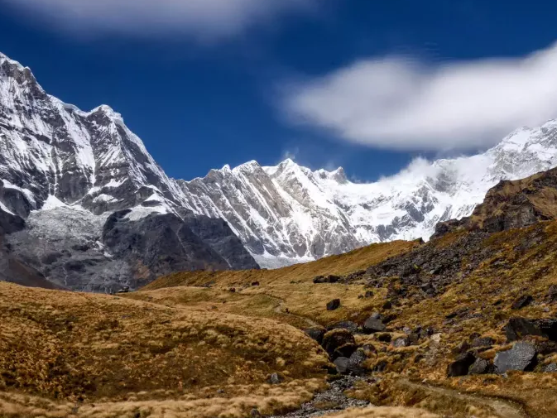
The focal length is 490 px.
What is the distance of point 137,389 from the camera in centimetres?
4430

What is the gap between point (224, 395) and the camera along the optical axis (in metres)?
45.0

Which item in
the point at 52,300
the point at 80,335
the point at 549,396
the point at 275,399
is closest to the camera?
the point at 549,396

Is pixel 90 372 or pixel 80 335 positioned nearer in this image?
pixel 90 372

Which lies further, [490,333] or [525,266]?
[525,266]

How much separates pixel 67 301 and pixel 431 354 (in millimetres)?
46483

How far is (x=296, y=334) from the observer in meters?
66.1

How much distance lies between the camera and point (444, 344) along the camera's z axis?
5358 centimetres

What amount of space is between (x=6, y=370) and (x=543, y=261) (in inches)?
2804

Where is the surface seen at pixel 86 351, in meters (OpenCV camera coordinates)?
(-18.87, 14.07, 49.60)

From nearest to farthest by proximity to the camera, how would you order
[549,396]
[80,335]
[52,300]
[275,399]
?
[549,396] → [275,399] → [80,335] → [52,300]

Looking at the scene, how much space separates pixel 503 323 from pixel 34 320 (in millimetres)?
52024

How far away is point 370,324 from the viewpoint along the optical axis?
70725mm

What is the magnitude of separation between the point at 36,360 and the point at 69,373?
3483mm

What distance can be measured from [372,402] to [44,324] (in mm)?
36477

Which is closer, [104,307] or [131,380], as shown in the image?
[131,380]

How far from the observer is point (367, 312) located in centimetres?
7899

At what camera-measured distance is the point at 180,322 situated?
63285mm

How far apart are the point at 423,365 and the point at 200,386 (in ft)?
74.6

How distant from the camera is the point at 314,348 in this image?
6195 cm

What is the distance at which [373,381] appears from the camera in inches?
2027

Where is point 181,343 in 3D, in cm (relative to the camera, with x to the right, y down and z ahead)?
(-1093, 1536, 5653)

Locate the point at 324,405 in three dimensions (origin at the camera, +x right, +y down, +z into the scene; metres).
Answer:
(4.09, 17.15, 42.70)
